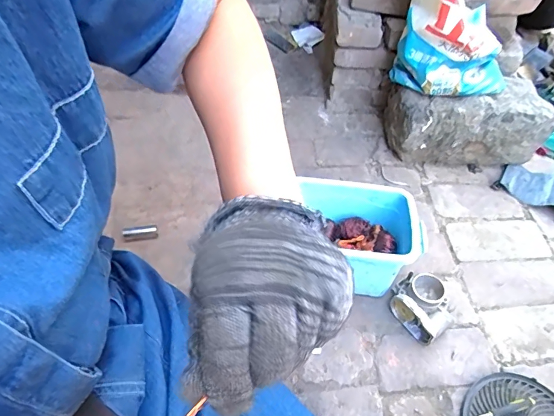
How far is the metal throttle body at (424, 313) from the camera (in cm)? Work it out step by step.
Edge pixels: (401, 280), (445, 330)
Actual size ~ 13.3 cm
Apparent size = sqrt((445 - 401)**2 + (330 - 280)**2) = 67 px
Focal length ~ 400 px
Distance = focal length * actual size / apparent size = 400 * 13.3 / 67 = 79.4 cm
